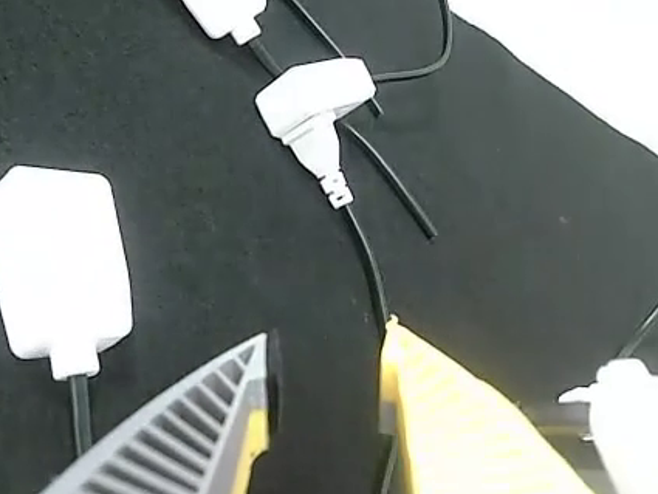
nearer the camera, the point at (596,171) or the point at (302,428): The point at (302,428).
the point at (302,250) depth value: 0.272 metres.
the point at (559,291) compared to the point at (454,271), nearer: The point at (454,271).
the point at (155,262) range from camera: 0.224 metres.
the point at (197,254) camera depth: 0.237 metres.
